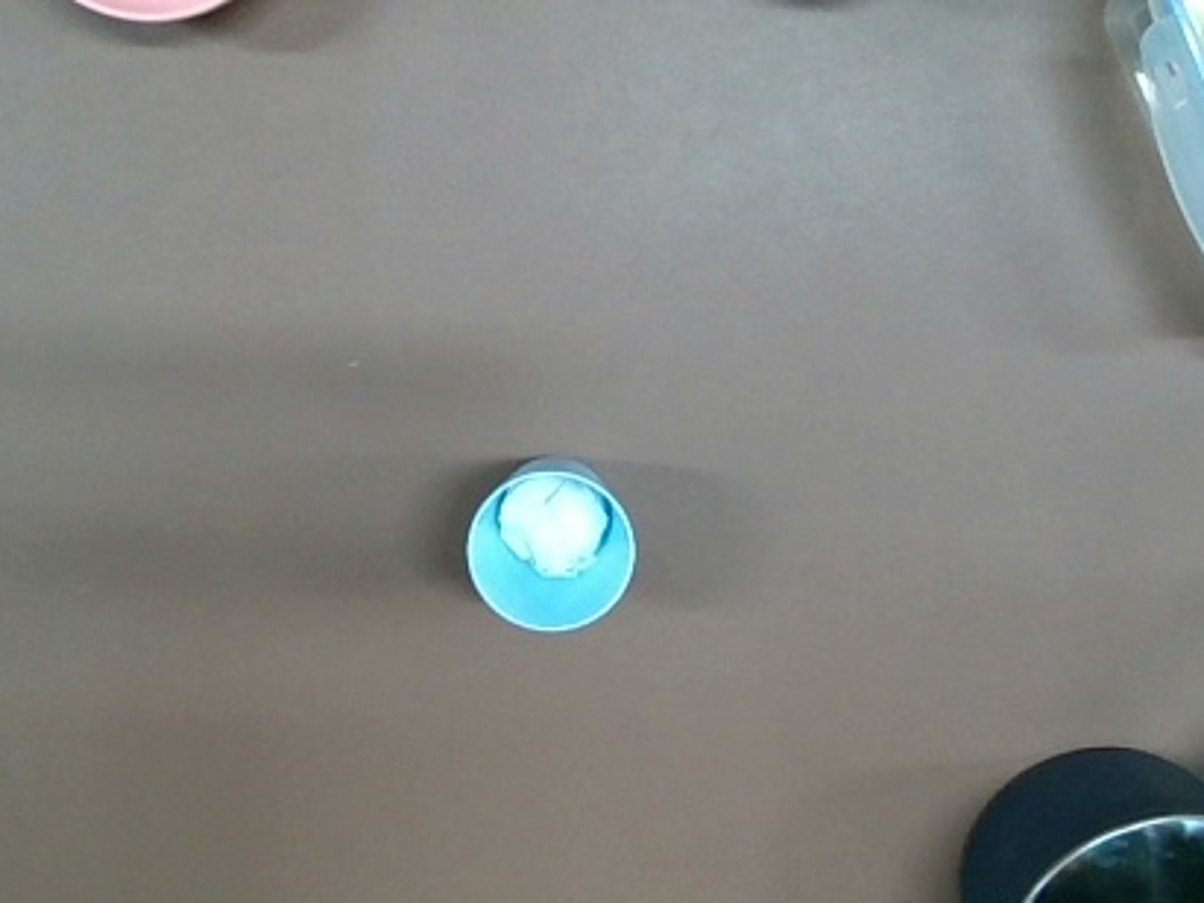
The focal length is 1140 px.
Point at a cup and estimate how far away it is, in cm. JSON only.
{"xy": [552, 552], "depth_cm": 58.0}
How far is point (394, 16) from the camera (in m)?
0.535
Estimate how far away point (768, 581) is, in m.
0.612
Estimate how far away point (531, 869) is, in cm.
65.7
